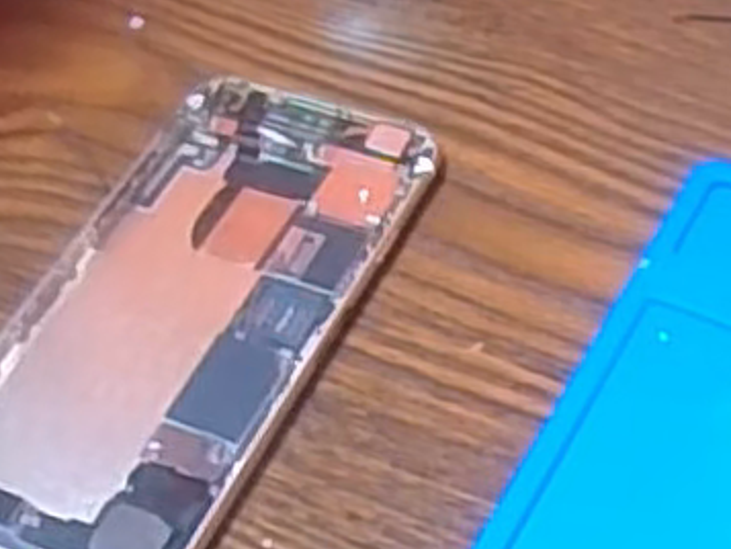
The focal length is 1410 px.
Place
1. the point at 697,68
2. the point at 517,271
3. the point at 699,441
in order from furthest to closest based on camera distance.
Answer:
the point at 697,68 → the point at 517,271 → the point at 699,441

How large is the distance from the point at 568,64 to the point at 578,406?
0.103 m

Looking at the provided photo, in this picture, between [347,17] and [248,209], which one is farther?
[347,17]

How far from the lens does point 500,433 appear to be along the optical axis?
282 millimetres

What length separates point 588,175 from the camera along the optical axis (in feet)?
1.056

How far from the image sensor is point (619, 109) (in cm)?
33.4

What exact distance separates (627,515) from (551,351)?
42mm

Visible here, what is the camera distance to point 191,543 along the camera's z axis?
0.889 feet

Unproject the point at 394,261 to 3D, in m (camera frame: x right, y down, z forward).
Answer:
(0.006, -0.003, 0.311)

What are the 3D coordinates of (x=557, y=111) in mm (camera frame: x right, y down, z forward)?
(46, -39, 336)

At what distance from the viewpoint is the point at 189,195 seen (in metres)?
0.333

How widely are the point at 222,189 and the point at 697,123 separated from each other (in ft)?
0.370

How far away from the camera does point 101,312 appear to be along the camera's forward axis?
31.4 centimetres

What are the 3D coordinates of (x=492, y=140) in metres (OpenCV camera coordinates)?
(0.030, -0.032, 0.332)

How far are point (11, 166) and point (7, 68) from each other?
0.036 meters

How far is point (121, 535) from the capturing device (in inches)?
10.80

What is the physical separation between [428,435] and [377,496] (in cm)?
1.7

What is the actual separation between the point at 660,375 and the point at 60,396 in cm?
12.4

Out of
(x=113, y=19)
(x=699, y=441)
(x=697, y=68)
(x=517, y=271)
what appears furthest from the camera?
(x=113, y=19)

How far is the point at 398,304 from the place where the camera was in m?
0.305

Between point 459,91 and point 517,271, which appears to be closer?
point 517,271

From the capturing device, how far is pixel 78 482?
0.937 feet

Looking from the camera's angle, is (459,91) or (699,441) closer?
(699,441)
